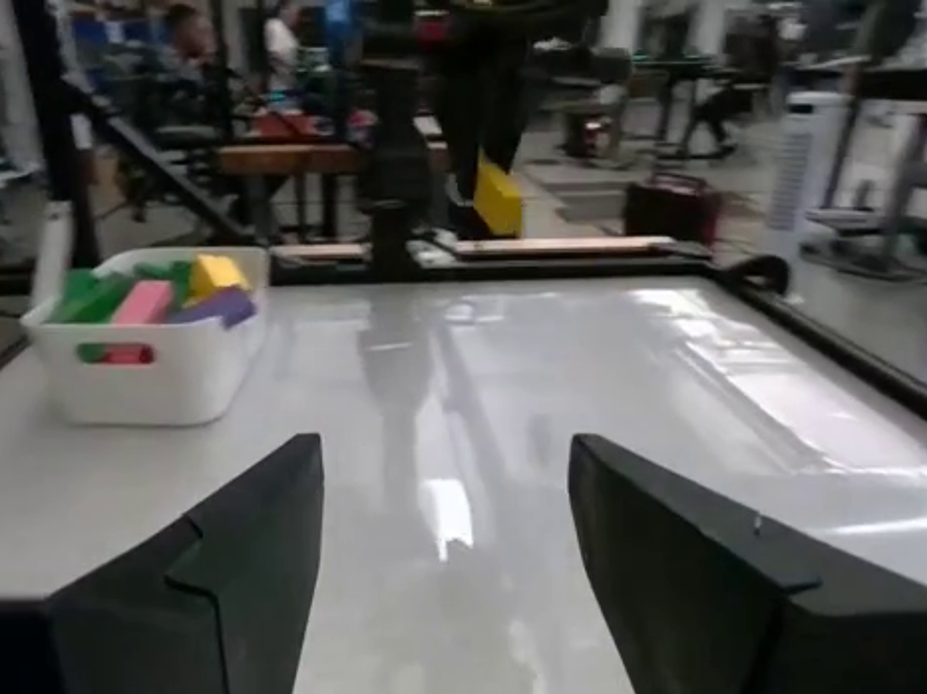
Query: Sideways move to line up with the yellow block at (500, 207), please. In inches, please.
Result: right by 2.7 in
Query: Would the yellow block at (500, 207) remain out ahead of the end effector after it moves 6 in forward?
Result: yes
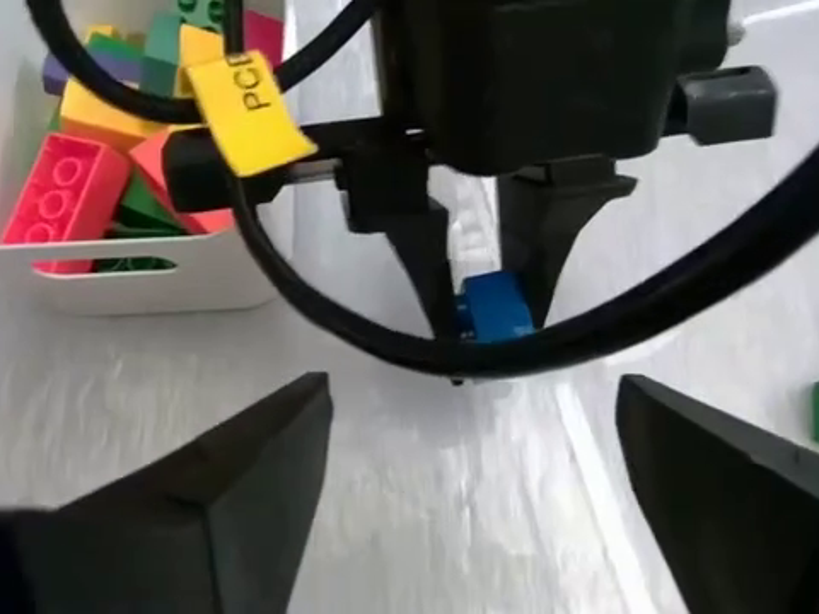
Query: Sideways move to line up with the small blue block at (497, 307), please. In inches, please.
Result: right by 0.6 in
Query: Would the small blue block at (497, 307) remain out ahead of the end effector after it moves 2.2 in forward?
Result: yes
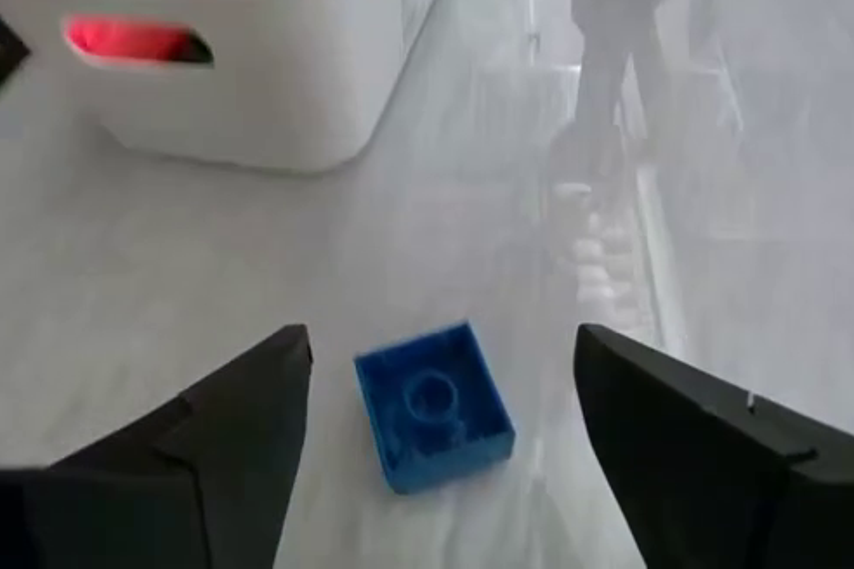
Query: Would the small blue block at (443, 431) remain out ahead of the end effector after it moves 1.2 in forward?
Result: no
